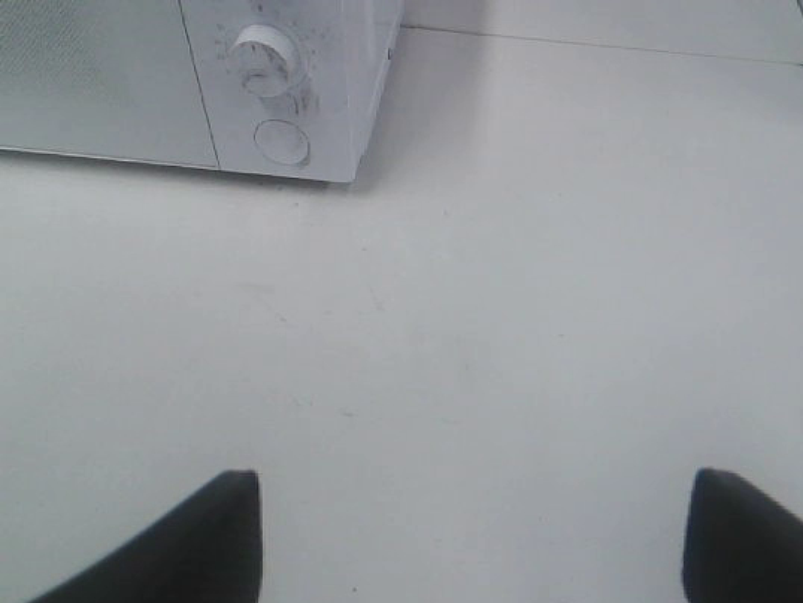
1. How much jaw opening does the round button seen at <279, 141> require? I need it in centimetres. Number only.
3.6
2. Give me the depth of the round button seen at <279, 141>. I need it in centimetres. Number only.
49.3
